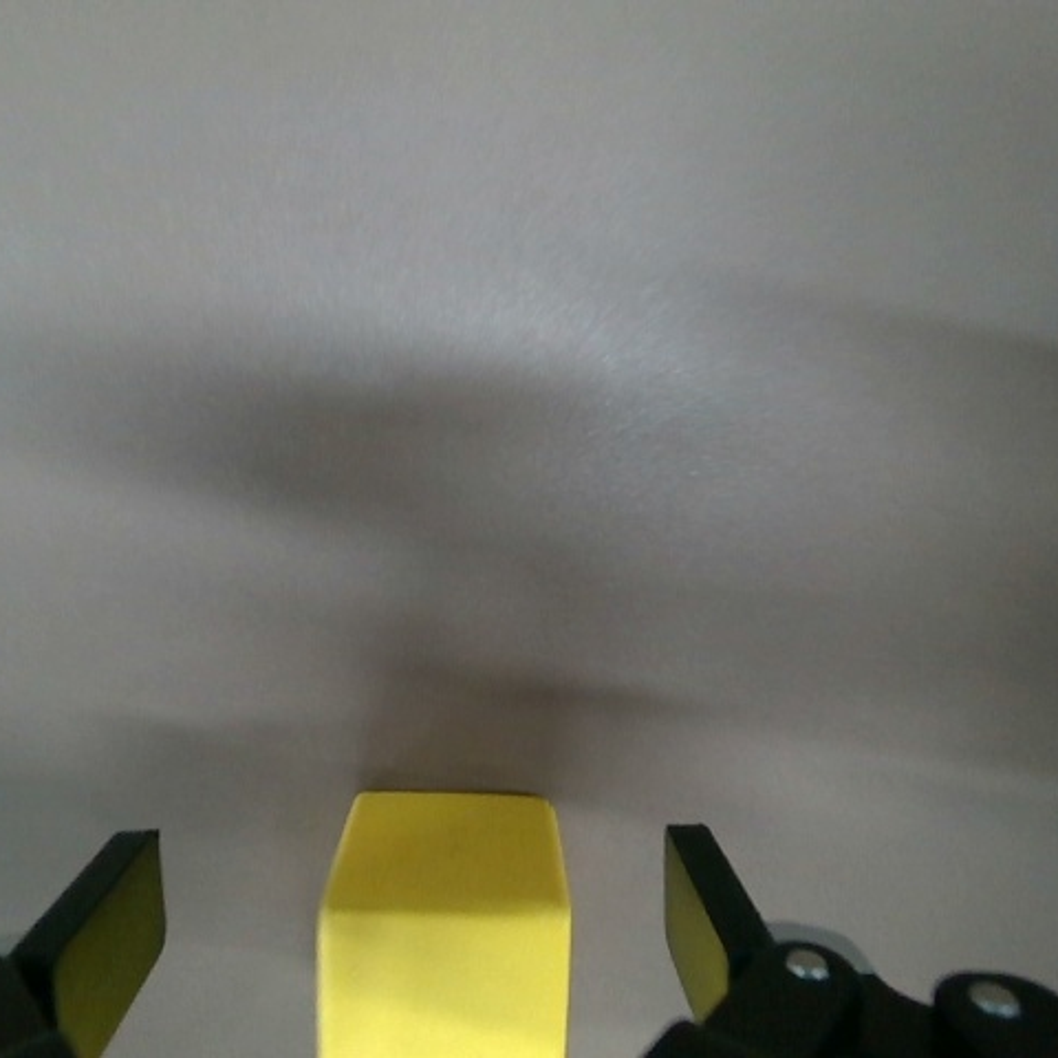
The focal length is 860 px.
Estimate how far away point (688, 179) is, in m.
0.19
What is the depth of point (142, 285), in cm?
19.4
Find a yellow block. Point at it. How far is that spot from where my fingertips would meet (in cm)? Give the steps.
Where the fingertips would meet: at (414, 843), depth ≈ 16.4 cm
Yellow block: at (446, 904), depth ≈ 16.3 cm
Forward = object depth - fingertip depth = 16.3 - 16.4 = -0.1 cm
Right of the fingertips ≈ 0.6 cm
Down from the fingertips ≈ 1.2 cm
Distance = √(forward² + right² + down²) = √((-0.1)² + 0.6² + 1.2²) = 1.3 cm
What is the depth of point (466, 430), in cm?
19.7
